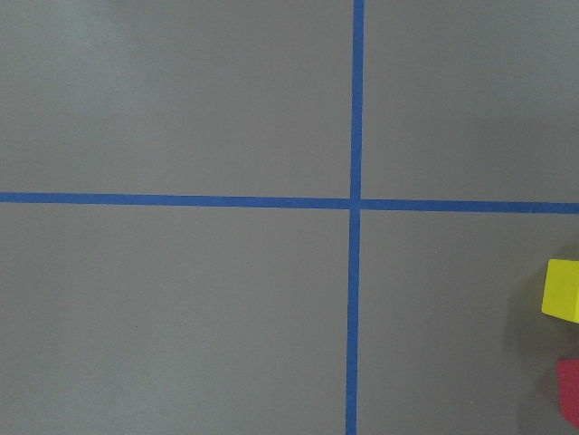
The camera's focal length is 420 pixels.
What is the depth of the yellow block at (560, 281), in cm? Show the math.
Physical size ≈ 4.9 cm
Endpoints: (560, 260), (560, 317)
Size in the image = 317 − 260 = 57 px
Depth = focal length × physical size ÷ size in the image = 420 × 4.9 ÷ 57 = 36.1 cm
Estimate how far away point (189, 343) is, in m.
0.408
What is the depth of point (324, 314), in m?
0.399
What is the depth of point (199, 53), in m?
0.414
